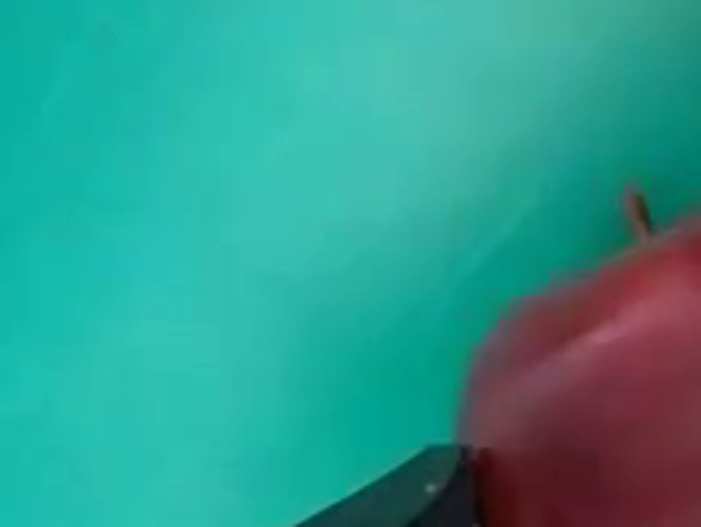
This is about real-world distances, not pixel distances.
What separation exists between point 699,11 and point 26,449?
12.4 cm

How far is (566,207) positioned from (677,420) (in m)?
0.062

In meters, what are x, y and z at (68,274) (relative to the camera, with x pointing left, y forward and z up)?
(0.041, 0.171, -0.002)

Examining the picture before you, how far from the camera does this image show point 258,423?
0.167m

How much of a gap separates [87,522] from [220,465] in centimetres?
2.4

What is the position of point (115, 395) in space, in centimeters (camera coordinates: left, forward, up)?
(3.5, 17.2, -2.1)

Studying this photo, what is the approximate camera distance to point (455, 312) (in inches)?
6.26

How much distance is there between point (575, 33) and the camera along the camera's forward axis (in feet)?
0.494

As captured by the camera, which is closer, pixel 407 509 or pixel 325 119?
pixel 407 509

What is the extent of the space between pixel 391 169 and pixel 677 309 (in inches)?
2.80

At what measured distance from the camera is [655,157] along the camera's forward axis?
15.0 centimetres

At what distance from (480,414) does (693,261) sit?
0.029 m

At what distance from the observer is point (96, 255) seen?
17.0 centimetres

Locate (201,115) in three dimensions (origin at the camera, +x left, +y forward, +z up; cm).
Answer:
(2.1, 16.4, 2.2)

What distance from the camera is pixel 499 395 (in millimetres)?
108

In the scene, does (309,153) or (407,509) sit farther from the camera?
(309,153)

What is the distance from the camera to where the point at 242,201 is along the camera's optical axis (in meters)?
0.164

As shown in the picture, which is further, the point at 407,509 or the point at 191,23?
the point at 191,23

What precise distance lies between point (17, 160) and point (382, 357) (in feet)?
0.202

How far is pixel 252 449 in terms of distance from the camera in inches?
6.62

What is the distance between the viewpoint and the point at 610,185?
0.152 meters
